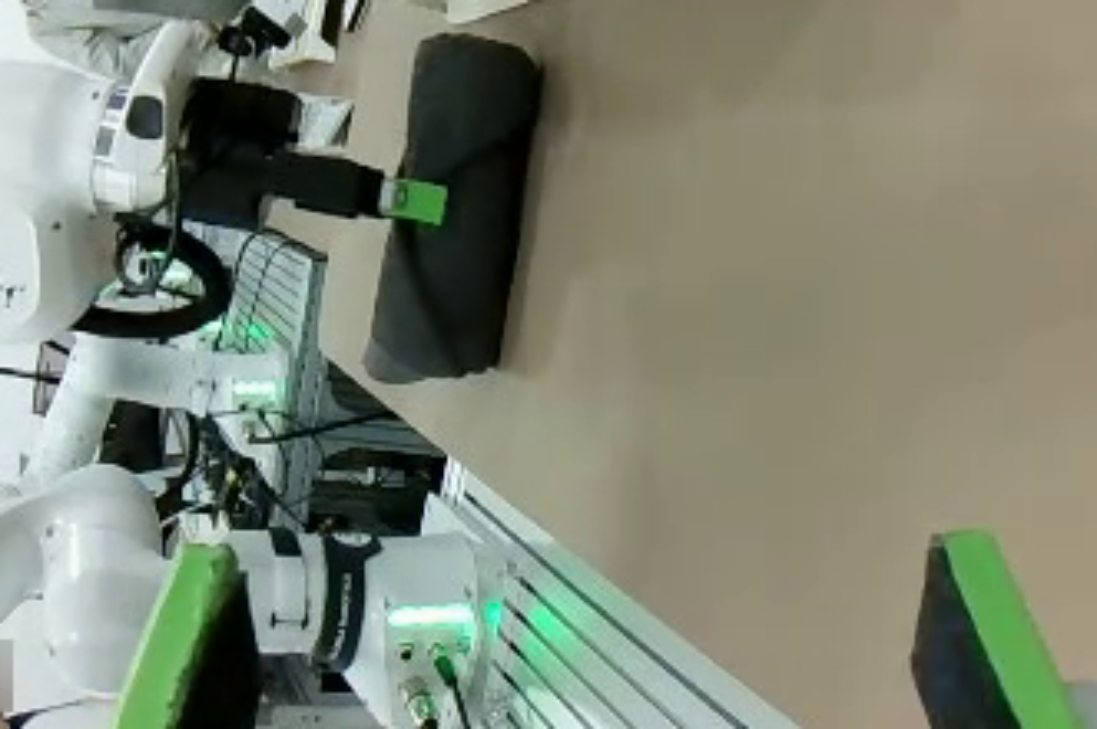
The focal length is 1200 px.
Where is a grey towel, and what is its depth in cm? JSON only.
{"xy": [459, 217], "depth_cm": 71.0}
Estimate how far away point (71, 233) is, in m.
0.660
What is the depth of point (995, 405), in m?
0.365
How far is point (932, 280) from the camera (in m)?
0.399
